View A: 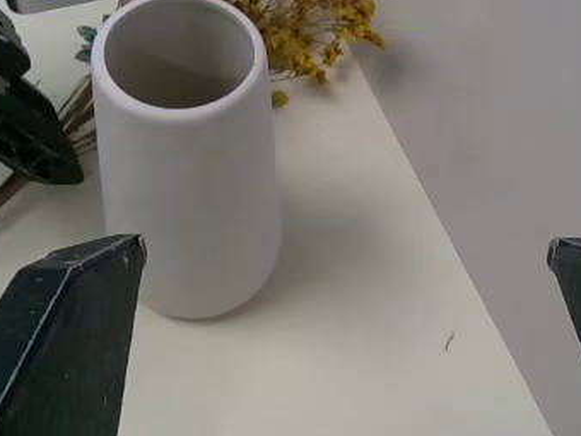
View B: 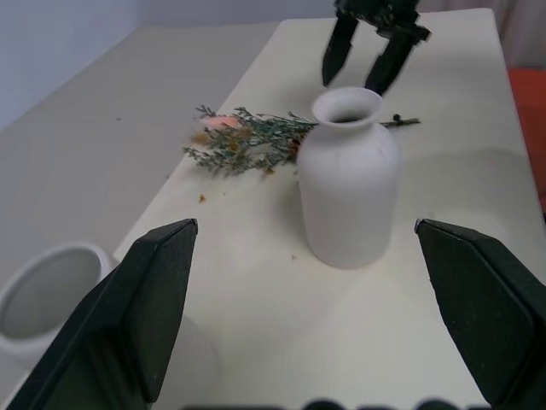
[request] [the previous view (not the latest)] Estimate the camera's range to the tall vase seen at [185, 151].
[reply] 8.9 in
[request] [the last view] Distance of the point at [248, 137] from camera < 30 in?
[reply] yes
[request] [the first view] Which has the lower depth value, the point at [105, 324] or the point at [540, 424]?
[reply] the point at [105, 324]
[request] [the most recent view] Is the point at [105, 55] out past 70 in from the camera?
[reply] no
